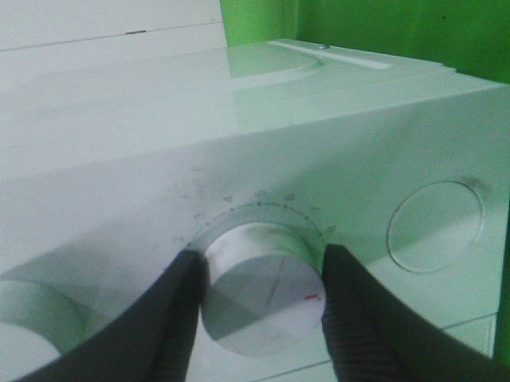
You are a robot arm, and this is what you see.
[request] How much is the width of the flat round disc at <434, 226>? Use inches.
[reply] 1.4 in
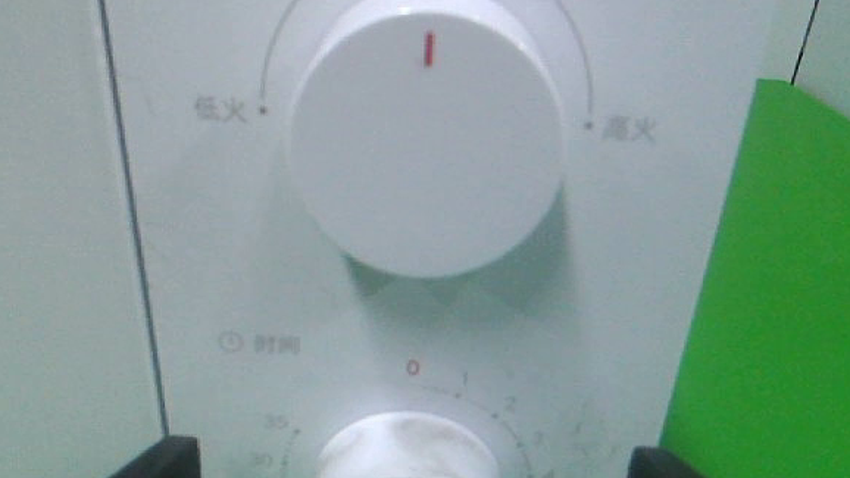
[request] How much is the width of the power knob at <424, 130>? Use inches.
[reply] 1.3 in
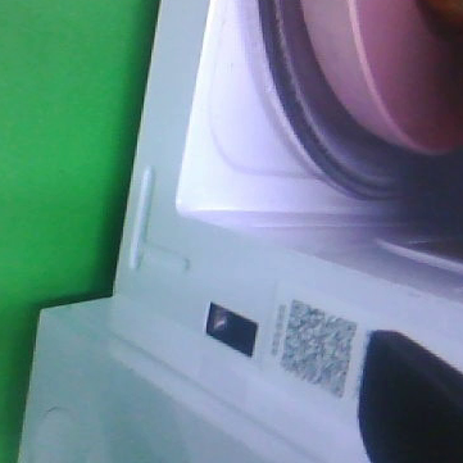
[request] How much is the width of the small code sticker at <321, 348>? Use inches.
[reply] 0.9 in
